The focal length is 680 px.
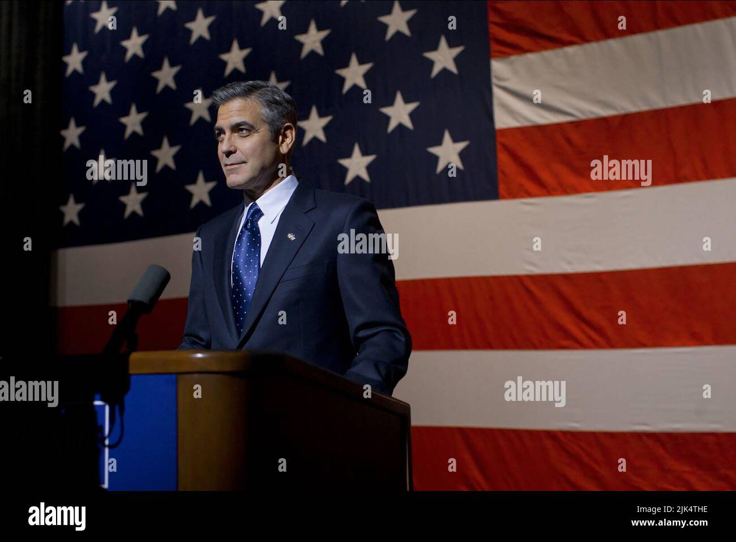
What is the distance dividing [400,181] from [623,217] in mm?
998

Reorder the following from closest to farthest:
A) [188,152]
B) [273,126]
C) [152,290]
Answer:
[152,290]
[273,126]
[188,152]

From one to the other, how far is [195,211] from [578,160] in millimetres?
1974

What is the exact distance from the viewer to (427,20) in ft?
10.5

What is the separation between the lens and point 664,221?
107 inches

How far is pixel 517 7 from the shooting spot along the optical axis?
3041 mm

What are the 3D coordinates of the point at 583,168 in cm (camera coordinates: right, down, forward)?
(91, -43, 286)

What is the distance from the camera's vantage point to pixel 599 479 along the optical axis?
2.73 m

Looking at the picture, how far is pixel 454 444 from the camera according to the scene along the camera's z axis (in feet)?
9.69

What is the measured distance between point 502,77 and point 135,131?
212 cm

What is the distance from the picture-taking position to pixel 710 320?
2627mm

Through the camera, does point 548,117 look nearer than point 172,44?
Yes

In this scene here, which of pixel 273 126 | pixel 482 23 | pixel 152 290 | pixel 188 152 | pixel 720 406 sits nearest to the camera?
pixel 152 290

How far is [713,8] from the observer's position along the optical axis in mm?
2707

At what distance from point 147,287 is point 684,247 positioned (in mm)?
2221

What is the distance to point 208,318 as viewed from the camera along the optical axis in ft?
5.58

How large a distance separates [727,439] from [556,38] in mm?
1761

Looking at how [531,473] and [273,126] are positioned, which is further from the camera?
[531,473]

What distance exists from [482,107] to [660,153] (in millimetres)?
784

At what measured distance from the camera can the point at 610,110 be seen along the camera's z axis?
9.32ft

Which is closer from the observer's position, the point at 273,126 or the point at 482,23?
the point at 273,126

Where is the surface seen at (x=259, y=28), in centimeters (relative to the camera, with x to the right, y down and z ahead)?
(-57, -129, 361)

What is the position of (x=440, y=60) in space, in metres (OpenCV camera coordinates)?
(0.33, -0.97, 3.15)
